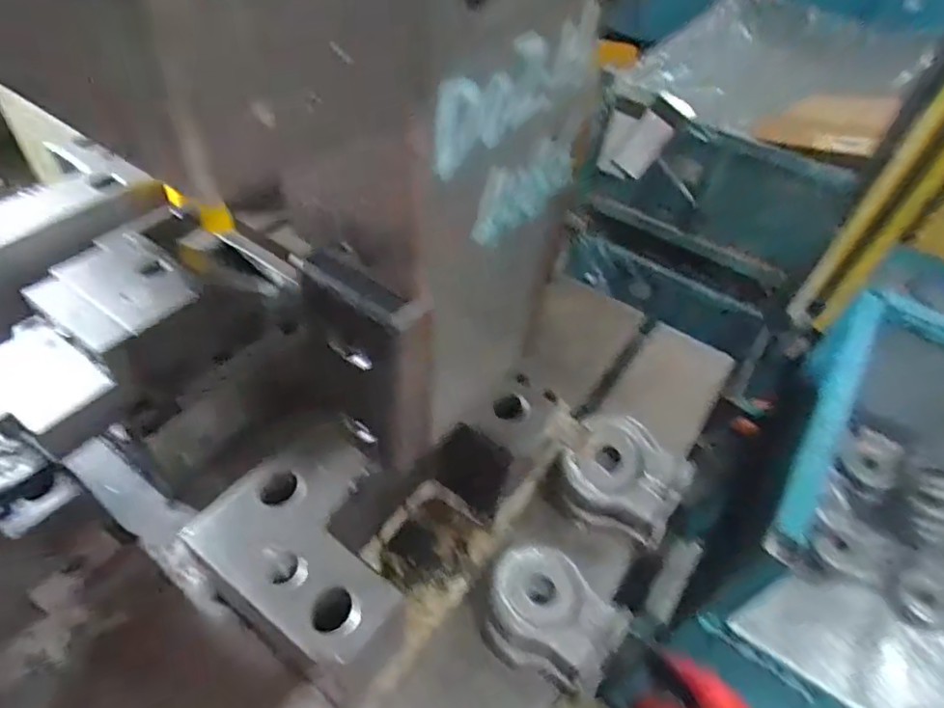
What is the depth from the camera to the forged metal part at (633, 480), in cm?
62.5
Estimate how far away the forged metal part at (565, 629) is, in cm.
54.9
